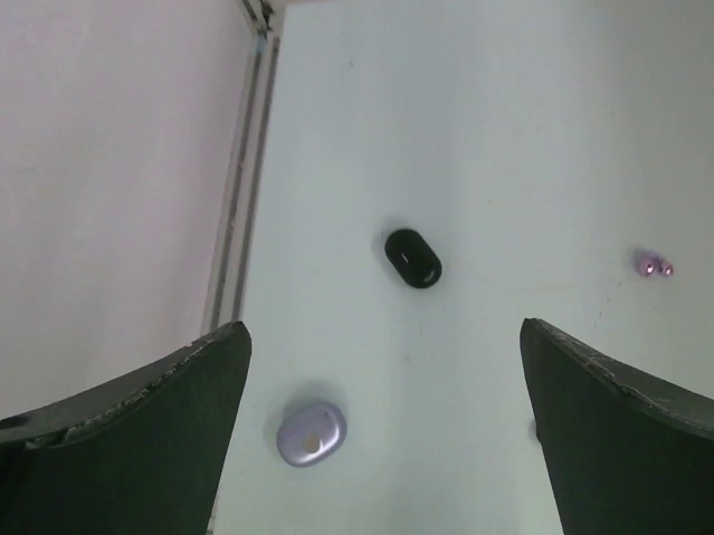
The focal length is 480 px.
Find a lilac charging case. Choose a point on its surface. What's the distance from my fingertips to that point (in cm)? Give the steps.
Where the fingertips would meet: pixel (382, 330), depth ≈ 14.9 cm
Lilac charging case: pixel (310, 438), depth ≈ 41.6 cm
Forward = object depth - fingertip depth = 41.6 - 14.9 = 26.7 cm
Right of the fingertips ≈ -6.6 cm
Down from the fingertips ≈ 12.8 cm
Straight-line distance = √(forward² + right² + down²) = √(26.7² + (-6.6)² + 12.8²) = 30.3 cm
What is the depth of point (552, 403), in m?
0.118
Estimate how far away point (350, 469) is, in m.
0.426
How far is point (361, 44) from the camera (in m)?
0.593
